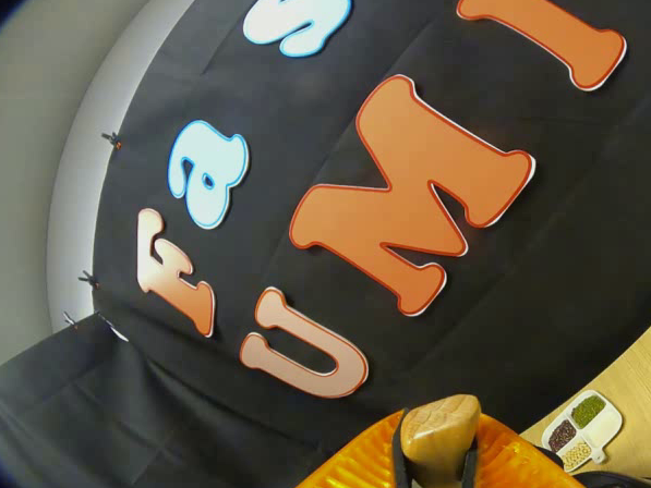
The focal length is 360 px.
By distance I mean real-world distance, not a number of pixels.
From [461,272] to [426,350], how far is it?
20.1 cm

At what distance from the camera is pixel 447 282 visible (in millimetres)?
570

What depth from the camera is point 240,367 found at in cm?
89.2

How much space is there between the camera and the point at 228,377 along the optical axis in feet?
3.017

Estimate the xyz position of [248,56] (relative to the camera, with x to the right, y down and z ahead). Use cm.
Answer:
(-19.1, -42.7, 61.4)

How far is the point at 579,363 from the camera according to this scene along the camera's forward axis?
0.507 meters

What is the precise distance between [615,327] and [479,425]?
0.593 m

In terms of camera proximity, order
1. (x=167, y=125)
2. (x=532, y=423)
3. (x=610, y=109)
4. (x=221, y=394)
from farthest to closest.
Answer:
1. (x=221, y=394)
2. (x=167, y=125)
3. (x=532, y=423)
4. (x=610, y=109)

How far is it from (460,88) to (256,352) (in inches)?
31.01

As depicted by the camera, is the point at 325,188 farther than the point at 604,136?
Yes

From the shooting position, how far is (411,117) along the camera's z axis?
51.7 cm

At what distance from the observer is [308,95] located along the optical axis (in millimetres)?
583

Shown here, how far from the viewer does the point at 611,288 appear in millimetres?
449

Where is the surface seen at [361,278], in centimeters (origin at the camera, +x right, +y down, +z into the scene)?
(6.5, 7.1, 63.4)

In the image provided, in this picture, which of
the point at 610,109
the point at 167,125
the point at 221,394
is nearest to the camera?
the point at 610,109

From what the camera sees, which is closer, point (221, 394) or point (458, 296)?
point (458, 296)

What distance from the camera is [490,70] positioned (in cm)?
44.7

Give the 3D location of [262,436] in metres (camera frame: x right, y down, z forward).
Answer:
(-0.229, 0.615, 0.868)

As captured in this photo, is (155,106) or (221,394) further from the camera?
(221,394)

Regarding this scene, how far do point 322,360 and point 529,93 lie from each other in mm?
732

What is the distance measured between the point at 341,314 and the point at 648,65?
0.783 metres

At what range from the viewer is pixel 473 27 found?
0.435 meters

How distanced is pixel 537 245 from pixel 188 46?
0.910 m
